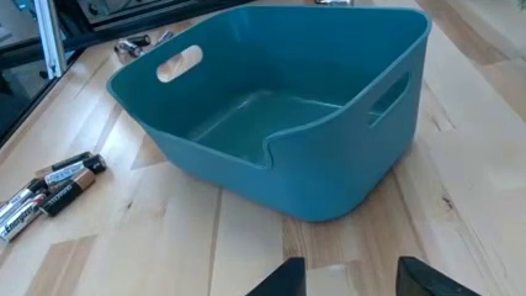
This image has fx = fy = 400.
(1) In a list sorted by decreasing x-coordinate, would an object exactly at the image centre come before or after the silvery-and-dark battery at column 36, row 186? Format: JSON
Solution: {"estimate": "before"}
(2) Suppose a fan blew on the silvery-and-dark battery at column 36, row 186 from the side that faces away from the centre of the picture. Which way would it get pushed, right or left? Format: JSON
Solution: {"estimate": "right"}
